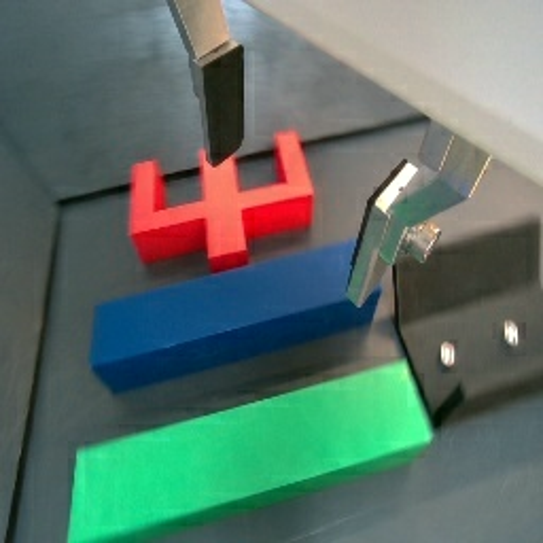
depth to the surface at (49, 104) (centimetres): 31.3
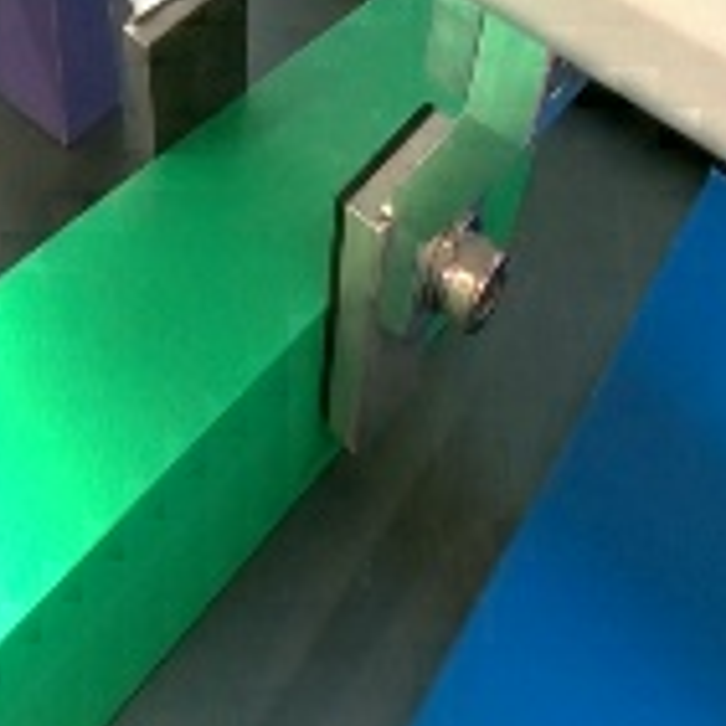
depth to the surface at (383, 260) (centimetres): 11.7
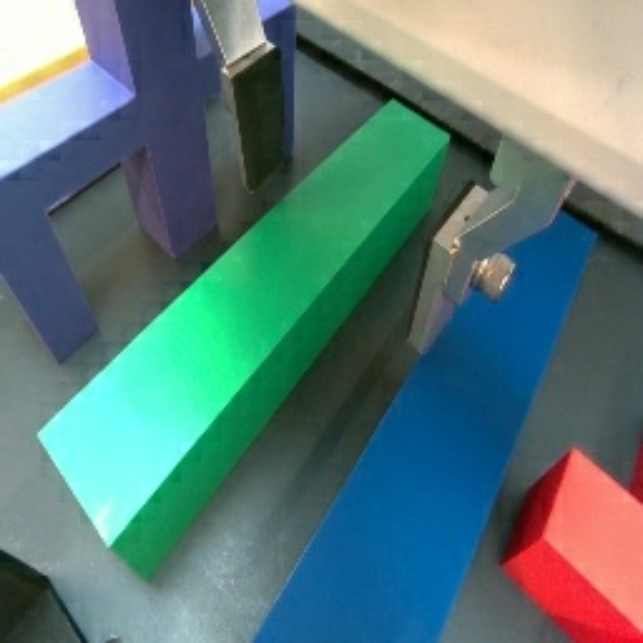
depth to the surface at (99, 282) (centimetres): 19.0
